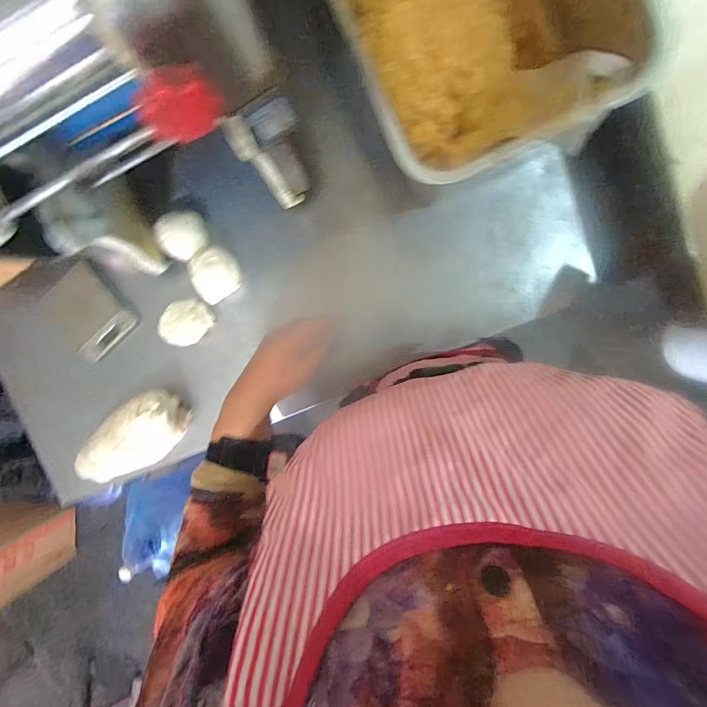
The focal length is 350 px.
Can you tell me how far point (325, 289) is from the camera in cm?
56.5

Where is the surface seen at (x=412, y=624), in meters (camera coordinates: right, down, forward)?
(0.026, 0.121, 0.155)

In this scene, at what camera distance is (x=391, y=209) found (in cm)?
52.3

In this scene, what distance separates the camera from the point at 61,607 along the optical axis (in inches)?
62.82

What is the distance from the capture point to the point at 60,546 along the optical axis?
146.5 centimetres

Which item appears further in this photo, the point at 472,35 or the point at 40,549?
the point at 40,549

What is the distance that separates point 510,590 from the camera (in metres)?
0.15

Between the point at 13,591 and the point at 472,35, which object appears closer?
the point at 472,35

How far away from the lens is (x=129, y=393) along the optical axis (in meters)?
0.59

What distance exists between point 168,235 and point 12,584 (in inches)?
63.87

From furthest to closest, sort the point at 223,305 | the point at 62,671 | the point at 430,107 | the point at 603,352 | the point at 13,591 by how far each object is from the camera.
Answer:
the point at 62,671 > the point at 13,591 > the point at 223,305 > the point at 603,352 > the point at 430,107

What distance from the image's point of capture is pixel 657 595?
0.14m

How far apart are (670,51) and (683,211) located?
20.5cm

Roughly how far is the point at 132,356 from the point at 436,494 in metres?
0.54

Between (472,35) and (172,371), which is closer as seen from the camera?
(472,35)

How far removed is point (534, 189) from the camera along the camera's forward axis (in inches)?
18.41

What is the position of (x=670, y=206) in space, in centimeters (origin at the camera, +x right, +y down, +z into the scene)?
(36.0, -16.7, 39.3)

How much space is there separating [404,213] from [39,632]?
2275 mm

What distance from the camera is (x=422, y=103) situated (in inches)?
14.96

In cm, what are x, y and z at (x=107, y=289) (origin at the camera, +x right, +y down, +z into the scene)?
(-38.5, -10.0, 54.3)

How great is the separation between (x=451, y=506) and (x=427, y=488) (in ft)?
0.07

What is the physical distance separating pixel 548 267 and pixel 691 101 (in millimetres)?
236

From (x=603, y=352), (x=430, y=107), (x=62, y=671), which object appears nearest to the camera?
(x=430, y=107)
